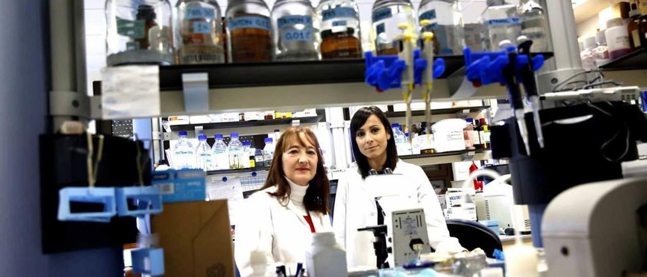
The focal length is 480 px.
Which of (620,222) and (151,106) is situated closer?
(620,222)

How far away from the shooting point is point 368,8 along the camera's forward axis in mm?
4141

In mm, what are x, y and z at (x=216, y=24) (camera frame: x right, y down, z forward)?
(-253, -270, 1133)

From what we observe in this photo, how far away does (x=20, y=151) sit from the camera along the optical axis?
107 cm

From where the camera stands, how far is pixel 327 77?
48.6 inches

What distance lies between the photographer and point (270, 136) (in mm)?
4281

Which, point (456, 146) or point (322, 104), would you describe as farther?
point (456, 146)

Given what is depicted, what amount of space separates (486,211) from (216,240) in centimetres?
267

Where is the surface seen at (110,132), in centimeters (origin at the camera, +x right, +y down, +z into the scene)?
(-169, -5, 379)

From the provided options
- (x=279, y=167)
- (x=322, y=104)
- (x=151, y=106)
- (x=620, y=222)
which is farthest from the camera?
(x=279, y=167)

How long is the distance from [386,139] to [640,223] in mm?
1842

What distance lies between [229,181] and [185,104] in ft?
9.70

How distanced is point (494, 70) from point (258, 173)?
3197 millimetres

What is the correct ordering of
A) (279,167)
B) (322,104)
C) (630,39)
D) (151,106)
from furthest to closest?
1. (279,167)
2. (630,39)
3. (322,104)
4. (151,106)

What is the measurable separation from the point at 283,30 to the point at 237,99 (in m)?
0.21

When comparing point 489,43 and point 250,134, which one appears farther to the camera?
point 250,134

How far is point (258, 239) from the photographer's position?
213cm

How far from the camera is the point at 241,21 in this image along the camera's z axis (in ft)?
3.64

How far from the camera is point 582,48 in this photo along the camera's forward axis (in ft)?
5.83

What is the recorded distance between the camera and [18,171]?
106cm

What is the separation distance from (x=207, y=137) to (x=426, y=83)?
11.1ft

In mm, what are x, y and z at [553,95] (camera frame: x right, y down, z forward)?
(580, -108, 1206)

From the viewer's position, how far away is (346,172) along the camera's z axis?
2.80m
